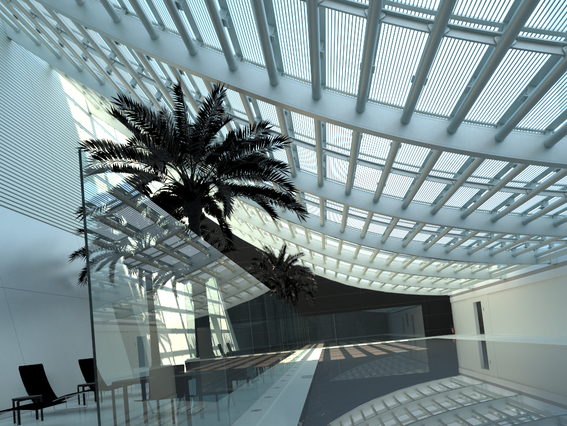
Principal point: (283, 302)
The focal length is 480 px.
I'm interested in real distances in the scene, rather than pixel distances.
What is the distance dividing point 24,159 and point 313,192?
31.4ft

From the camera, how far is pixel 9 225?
13750 mm

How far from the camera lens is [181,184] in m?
10.2

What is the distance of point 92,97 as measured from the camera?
69.9ft

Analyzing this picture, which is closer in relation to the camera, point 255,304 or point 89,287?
point 89,287

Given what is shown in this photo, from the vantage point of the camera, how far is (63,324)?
14.8 metres

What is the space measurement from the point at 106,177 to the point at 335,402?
6072 millimetres

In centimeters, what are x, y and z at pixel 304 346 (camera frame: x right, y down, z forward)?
(137, 282, 3100)

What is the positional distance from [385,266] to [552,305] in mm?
8891

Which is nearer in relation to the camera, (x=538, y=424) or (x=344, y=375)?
(x=538, y=424)

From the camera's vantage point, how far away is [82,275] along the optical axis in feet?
53.9

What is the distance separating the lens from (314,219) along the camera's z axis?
22270 mm

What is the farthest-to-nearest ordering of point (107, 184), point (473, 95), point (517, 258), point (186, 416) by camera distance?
point (517, 258) > point (473, 95) > point (186, 416) > point (107, 184)

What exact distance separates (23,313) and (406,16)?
1153 cm

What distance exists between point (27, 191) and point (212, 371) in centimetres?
1237

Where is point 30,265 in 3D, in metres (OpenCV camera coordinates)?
(-7.40, -1.10, 14.10)

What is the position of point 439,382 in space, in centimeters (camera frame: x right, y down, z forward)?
(325, 165, 1002)

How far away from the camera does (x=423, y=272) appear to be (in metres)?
27.7

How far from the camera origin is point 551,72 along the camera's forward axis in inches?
287

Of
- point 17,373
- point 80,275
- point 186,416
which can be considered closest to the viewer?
point 186,416

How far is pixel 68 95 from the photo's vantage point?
70.9 ft

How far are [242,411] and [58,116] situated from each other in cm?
1723

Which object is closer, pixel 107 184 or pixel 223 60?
pixel 107 184
